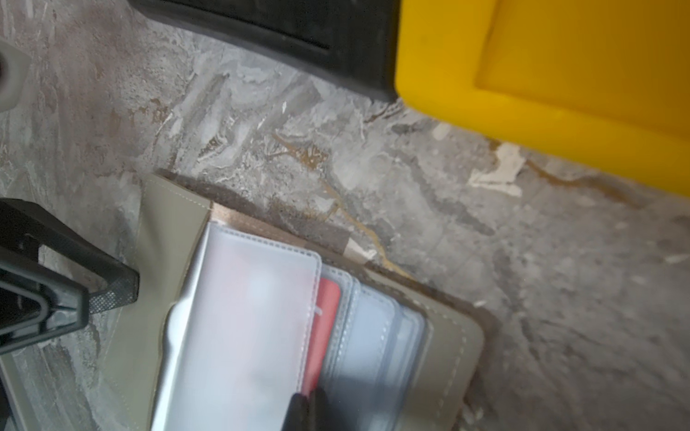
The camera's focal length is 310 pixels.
The camera sees the spot at pixel x=103, y=156 at a depth of 173 mm.
The spot at pixel x=228, y=218 lies at roughly 121 mm from the camera.
The image puts the spot at pixel x=384, y=330 at a depth of 90 mm.
distance from the spot at pixel x=175, y=428 to the spot at pixel x=384, y=330 is roughly 98 mm
The distance between the lens and the spot at pixel x=503, y=355 is 83 mm.
